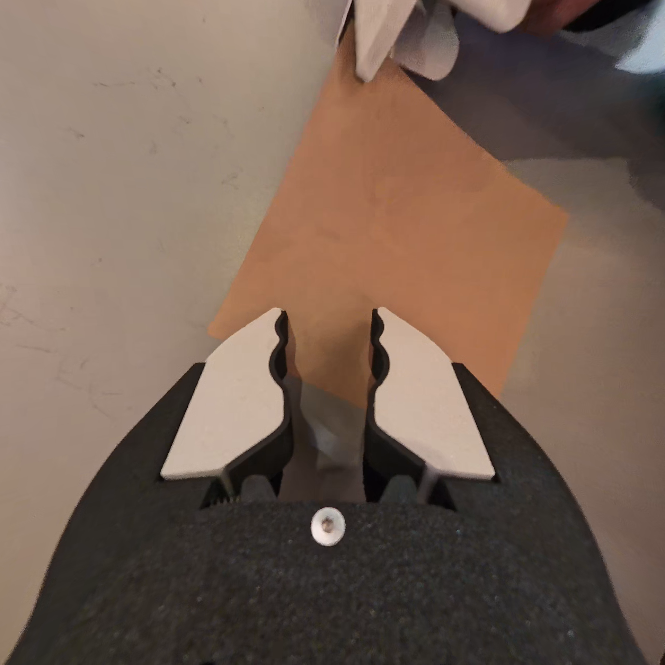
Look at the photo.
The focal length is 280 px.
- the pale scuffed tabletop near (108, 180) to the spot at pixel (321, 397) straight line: 15.9 cm
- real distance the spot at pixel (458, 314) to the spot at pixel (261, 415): 12.5 cm
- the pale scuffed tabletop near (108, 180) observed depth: 14.6 cm
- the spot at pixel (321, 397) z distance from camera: 14.4 cm
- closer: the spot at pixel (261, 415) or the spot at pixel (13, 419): The spot at pixel (261, 415)
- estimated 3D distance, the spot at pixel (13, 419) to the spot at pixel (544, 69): 35.6 cm
